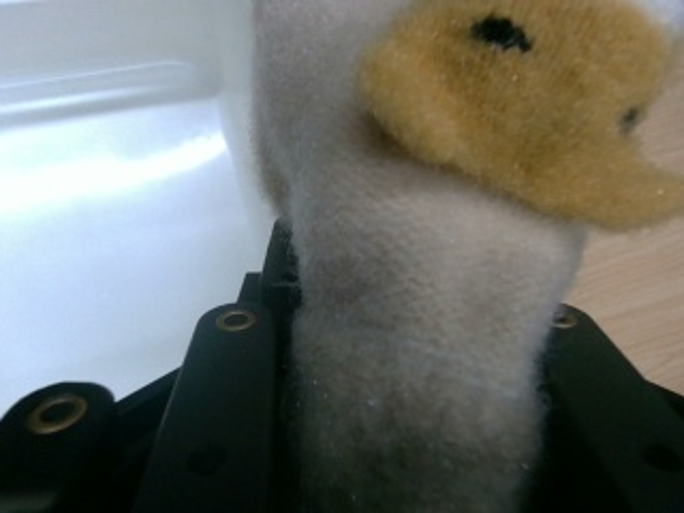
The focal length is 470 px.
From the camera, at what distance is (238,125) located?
27.7cm

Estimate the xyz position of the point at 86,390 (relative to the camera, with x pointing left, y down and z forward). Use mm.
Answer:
(35, 18, 63)

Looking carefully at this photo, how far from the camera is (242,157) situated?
27.4 centimetres

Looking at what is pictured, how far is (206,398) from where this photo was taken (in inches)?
2.35

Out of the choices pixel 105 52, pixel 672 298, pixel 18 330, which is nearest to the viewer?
pixel 18 330

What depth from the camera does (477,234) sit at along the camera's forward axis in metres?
0.06

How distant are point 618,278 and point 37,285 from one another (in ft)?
1.19

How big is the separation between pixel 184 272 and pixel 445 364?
0.22m

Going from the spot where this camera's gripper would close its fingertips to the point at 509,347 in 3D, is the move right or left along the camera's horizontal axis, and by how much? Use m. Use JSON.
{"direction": "right", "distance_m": 0.019}

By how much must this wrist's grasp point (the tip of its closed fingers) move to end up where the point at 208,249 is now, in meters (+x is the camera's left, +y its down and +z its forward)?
(0.078, 0.000, 0.152)

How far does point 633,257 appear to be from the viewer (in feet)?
1.09

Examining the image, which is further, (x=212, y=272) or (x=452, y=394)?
(x=212, y=272)

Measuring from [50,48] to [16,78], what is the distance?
0.03m

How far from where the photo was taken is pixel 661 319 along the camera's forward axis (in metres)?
0.33

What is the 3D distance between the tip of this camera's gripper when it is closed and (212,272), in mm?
169

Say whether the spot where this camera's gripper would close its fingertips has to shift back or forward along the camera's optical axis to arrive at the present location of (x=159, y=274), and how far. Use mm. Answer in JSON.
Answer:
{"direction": "forward", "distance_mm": 144}

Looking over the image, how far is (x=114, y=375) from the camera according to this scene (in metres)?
0.24

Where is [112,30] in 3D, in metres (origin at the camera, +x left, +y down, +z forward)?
(0.135, -0.132, 0.268)

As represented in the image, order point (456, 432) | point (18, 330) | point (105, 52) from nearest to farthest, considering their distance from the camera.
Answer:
point (456, 432) < point (18, 330) < point (105, 52)

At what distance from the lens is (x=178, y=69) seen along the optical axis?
0.898ft

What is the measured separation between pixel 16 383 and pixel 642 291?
0.39 metres

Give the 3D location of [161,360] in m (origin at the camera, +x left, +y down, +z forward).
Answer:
(0.096, 0.055, 0.246)

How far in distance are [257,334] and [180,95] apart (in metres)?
0.24

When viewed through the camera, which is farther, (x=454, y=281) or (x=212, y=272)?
(x=212, y=272)

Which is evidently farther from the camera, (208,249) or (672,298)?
(672,298)

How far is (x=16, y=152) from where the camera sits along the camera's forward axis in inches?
9.65

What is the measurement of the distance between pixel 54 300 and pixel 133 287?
0.04 meters
